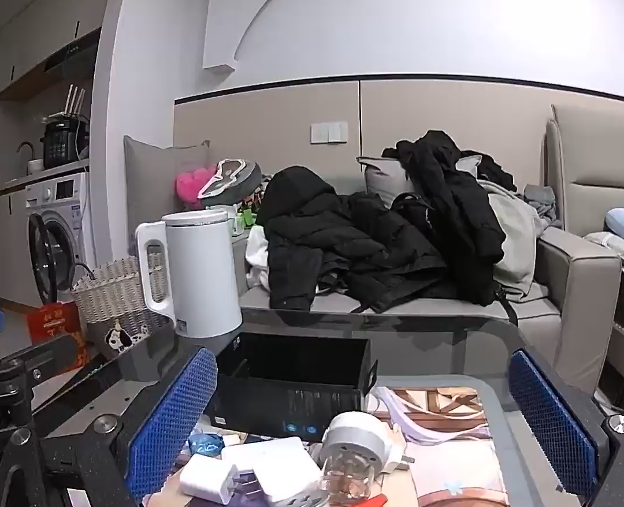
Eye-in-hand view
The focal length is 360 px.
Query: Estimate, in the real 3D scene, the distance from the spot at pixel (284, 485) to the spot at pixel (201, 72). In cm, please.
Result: Roughly 196.3 centimetres in a straight line.
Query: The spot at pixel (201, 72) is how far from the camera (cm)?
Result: Roughly 170.2 centimetres.
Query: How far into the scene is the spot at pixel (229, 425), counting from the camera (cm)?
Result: It's about 35.5 centimetres away.
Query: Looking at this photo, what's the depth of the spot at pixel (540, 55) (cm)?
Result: About 124.6 centimetres from the camera.
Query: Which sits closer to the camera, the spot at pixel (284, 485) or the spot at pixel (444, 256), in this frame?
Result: The closer one is the spot at pixel (284, 485).
